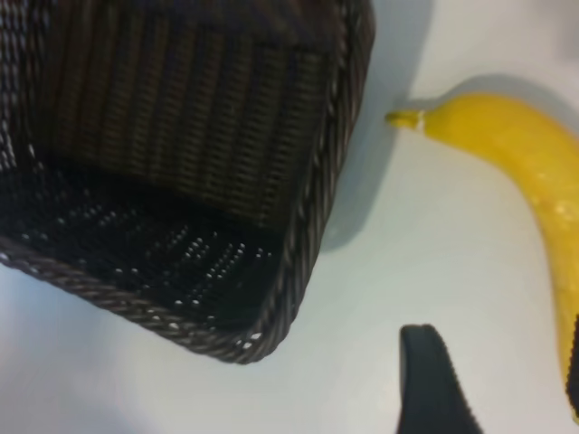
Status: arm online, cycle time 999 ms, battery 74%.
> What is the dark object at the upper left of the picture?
A dark woven basket
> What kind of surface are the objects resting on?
A plain white surface
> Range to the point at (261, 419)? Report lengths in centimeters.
32.1 cm.
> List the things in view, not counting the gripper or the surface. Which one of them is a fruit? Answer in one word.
Banana
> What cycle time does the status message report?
999 ms
